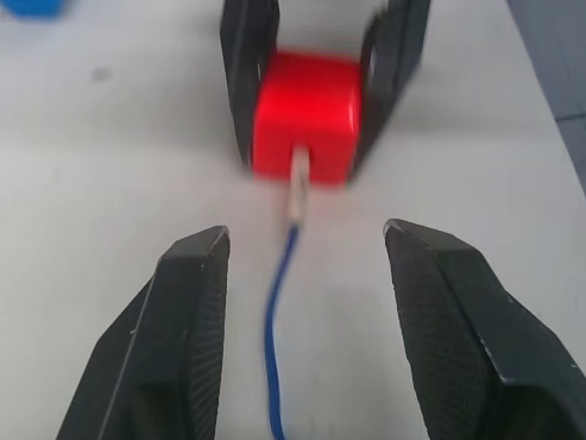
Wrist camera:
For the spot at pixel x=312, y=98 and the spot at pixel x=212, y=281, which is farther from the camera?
The spot at pixel x=312, y=98
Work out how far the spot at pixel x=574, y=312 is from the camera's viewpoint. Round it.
About 5 in
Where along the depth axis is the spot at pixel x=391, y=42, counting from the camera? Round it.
About 5 in
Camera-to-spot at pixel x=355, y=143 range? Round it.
About 5 in
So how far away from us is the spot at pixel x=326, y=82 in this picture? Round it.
About 5 in
